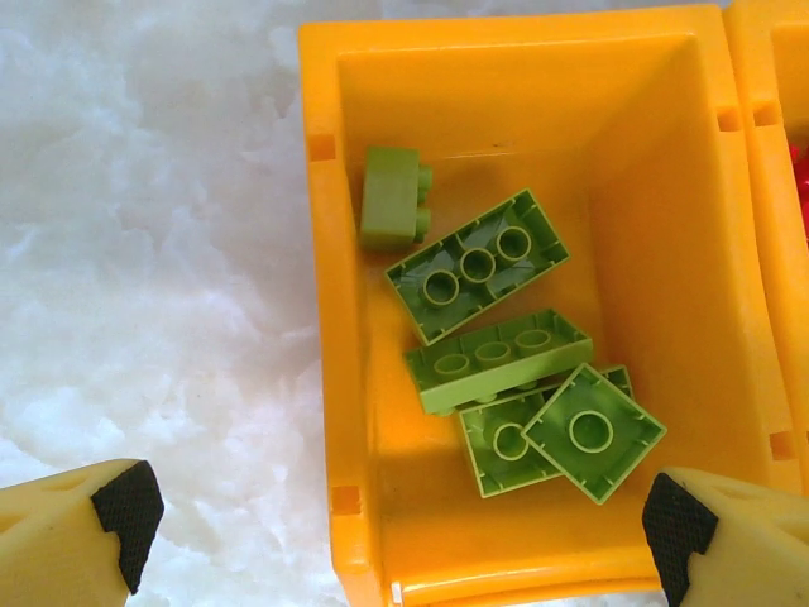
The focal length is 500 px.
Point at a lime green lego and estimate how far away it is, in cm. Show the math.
Location: (395, 221)
Edges: (393, 250), (401, 148)
Apparent size = √((401 - 393)² + (250 - 148)²) = 102 px
Actual size ≈ 3.7 cm
Distance = focal length × actual size / apparent size = 500 × 3.7 / 102 = 18.1 cm
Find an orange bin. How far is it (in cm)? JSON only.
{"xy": [608, 113], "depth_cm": 17.6}
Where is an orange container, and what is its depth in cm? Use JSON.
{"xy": [767, 30], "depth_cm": 13.7}
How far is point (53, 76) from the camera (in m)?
0.21
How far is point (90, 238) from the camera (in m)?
0.20
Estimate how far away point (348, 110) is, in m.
0.15
